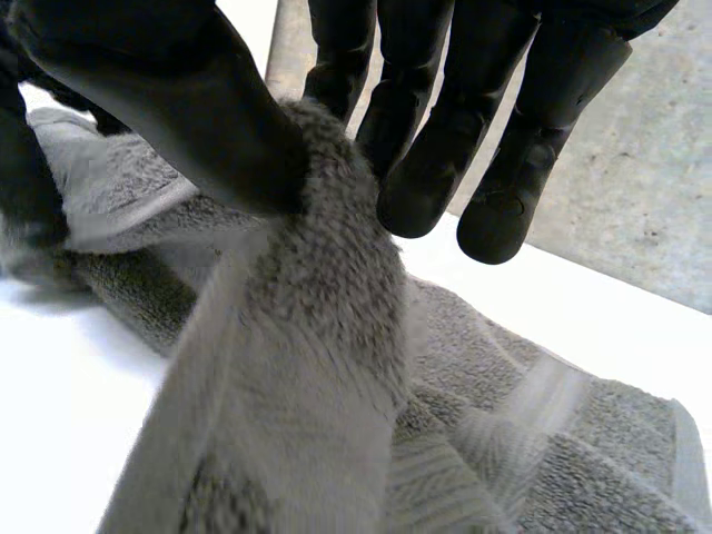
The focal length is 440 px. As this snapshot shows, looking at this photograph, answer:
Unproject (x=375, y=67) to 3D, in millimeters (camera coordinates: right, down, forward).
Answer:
(42, -356, 792)

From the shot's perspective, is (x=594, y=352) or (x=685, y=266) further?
(x=685, y=266)

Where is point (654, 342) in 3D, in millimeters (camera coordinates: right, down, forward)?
(335, 87, 481)

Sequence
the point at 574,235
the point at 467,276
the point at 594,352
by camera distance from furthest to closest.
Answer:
the point at 574,235
the point at 467,276
the point at 594,352

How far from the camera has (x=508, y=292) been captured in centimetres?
53.0

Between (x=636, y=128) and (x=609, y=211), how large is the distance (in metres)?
0.116

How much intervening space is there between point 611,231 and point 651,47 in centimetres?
24.5

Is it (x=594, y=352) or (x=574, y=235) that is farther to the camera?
(x=574, y=235)

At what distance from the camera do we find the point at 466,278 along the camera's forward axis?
544 millimetres

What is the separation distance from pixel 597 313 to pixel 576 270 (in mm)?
126

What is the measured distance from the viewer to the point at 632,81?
584 mm

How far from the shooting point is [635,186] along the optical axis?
1.971 feet

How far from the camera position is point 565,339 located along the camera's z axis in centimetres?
45.3

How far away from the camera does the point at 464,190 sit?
29.17 inches

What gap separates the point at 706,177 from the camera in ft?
1.824

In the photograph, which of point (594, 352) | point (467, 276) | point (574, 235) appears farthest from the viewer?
point (574, 235)

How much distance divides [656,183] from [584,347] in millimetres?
297

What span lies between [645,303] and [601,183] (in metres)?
0.178

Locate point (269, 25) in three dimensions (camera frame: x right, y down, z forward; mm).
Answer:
(-171, -495, 904)

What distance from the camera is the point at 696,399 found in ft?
1.301

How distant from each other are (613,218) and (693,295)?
0.466ft

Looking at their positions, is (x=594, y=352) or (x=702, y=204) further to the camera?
(x=702, y=204)

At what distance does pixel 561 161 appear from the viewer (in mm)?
648
